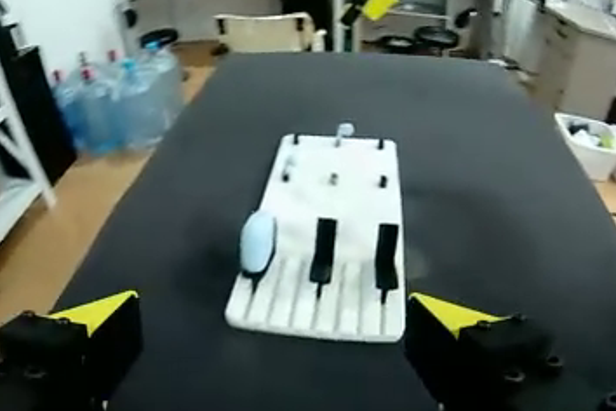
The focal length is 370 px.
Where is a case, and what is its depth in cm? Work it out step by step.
Pixel: (258, 242)
Opposite edges: (253, 279), (261, 212)
Size in pixels = sqrt((261 - 253)^2 + (279 - 212)^2) = 67 px
True size: about 6.1 cm
Distance = focal length * true size / size in pixels = 370 * 6.1 / 67 = 33.7 cm
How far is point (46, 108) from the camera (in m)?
1.580
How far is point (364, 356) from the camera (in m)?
0.268
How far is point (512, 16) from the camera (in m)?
2.055
